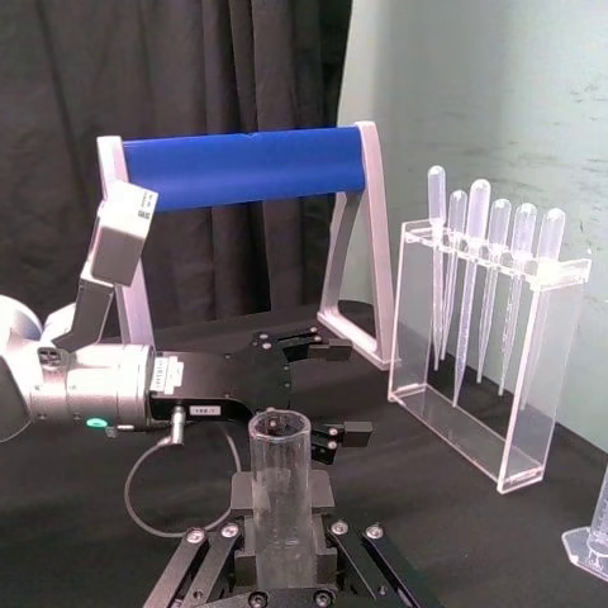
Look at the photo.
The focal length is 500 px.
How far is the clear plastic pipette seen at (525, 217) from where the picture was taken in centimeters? 35.6
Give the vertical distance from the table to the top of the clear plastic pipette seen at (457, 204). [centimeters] 21.8
